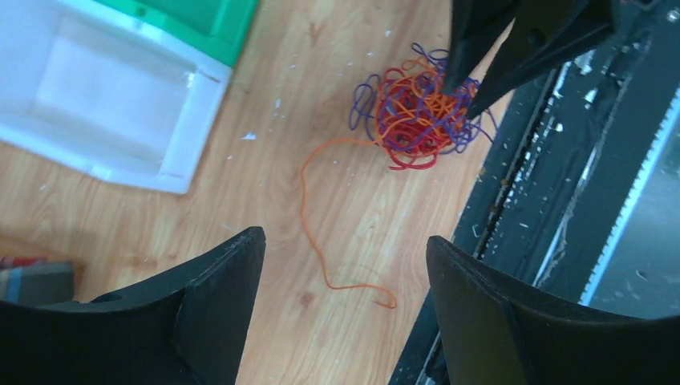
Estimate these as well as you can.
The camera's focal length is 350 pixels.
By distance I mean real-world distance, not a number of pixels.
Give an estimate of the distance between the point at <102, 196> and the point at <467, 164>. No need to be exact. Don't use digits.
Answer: thirty-six centimetres
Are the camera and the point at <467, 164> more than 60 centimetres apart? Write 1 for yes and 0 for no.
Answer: 0
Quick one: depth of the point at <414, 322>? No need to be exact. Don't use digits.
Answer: thirty-six centimetres
